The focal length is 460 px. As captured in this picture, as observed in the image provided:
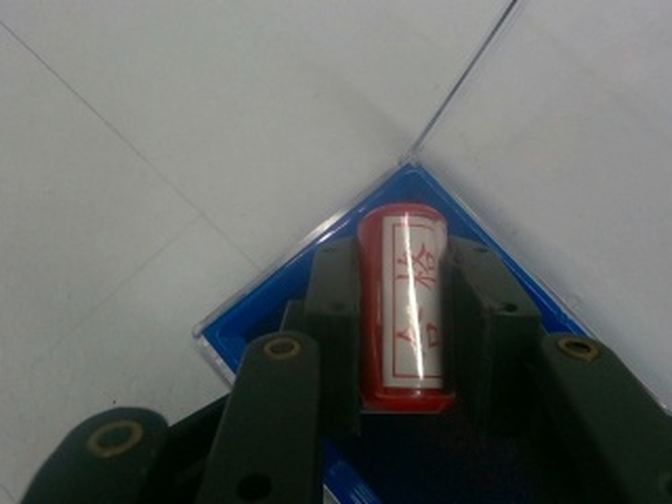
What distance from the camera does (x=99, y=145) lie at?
0.16 meters

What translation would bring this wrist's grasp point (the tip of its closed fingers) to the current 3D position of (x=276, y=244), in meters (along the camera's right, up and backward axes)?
(-0.035, 0.009, -0.041)

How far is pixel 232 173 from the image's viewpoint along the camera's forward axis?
0.16m

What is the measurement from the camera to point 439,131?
167 millimetres

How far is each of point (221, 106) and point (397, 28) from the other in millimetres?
76

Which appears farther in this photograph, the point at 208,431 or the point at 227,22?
the point at 227,22

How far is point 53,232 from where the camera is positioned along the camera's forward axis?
0.497 ft

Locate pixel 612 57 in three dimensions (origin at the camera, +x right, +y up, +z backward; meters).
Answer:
(0.113, 0.080, -0.180)

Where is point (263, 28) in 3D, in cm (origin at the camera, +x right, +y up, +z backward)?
(-2.8, 8.6, -17.7)

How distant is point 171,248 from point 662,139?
0.19m

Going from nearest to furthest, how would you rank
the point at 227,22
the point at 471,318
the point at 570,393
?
1. the point at 570,393
2. the point at 471,318
3. the point at 227,22

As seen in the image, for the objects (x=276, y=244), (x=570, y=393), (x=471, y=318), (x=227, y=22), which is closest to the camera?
(x=570, y=393)

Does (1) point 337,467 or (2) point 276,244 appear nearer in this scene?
(1) point 337,467

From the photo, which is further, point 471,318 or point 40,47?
point 40,47

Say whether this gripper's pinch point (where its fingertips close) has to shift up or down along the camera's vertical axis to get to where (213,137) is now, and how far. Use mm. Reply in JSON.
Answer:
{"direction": "up", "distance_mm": 47}

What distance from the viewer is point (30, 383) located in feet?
0.45

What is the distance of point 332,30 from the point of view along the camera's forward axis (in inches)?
6.99

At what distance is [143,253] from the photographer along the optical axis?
0.494ft

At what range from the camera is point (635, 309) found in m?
0.15

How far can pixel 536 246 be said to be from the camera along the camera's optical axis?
157mm

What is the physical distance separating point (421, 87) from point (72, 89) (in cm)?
12.6

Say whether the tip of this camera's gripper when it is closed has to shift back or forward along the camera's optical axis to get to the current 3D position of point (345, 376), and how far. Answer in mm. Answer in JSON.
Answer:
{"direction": "back", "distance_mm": 34}

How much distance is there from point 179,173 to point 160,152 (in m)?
0.01

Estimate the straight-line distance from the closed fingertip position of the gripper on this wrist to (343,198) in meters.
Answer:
0.05

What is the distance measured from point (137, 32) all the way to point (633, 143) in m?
0.19

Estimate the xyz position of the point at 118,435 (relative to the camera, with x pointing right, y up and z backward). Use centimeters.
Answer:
(-2.8, -2.3, -5.9)

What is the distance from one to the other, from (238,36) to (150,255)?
0.293ft
